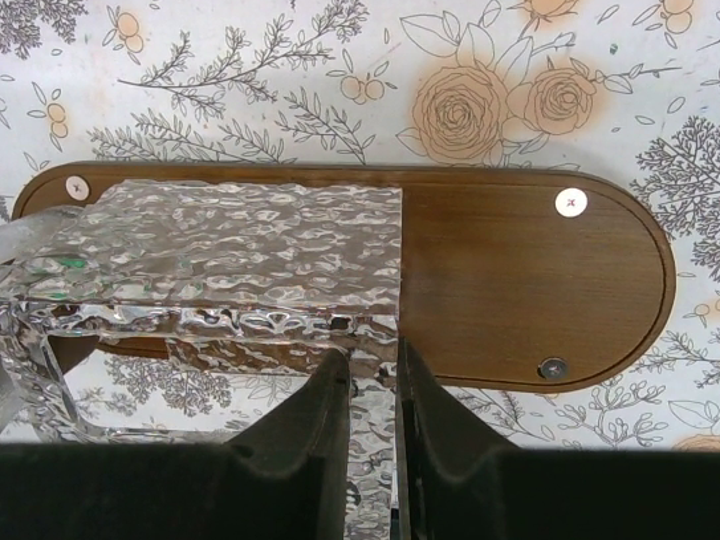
depth to the point at (639, 299) - 21 centimetres
further back: the point at (316, 381) or the point at (238, 224) - The point at (238, 224)
the point at (316, 381) / the point at (238, 224) distance - 7 centimetres
measured distance the point at (447, 197) to the point at (481, 285) - 4 centimetres
